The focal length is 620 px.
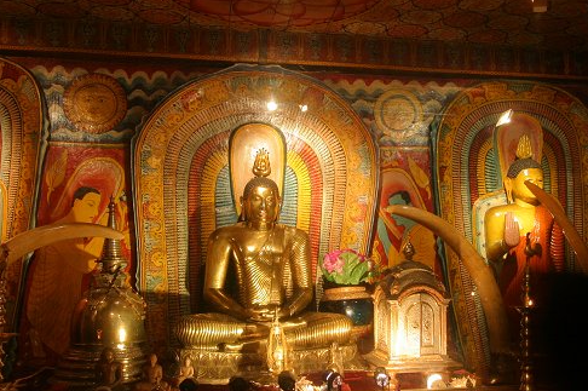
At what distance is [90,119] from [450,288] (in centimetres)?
334

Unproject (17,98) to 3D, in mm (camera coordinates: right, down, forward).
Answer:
(-2158, -763, 5056)

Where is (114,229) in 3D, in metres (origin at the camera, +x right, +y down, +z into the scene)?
(-1.36, 0.25, 4.86)

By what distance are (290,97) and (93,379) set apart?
269 centimetres

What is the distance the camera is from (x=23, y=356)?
475 centimetres

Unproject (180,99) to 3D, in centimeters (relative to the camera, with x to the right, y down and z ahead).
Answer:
(-96, -82, 540)

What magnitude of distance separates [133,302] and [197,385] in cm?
89

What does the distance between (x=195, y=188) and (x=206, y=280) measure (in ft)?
2.65

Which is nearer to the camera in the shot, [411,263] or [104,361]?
[104,361]

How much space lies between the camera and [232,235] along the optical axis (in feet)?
18.1

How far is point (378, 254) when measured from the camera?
5554mm

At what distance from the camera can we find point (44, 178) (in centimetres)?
514

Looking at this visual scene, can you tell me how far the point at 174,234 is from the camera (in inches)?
214

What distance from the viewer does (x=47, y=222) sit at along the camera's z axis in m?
5.05

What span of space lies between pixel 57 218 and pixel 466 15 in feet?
11.9

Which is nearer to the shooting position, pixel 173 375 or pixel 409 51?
pixel 173 375

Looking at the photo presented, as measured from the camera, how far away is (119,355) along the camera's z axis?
14.1ft

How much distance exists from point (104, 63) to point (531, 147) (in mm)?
3762

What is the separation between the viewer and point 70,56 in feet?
17.0

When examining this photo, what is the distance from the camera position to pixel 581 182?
186 inches
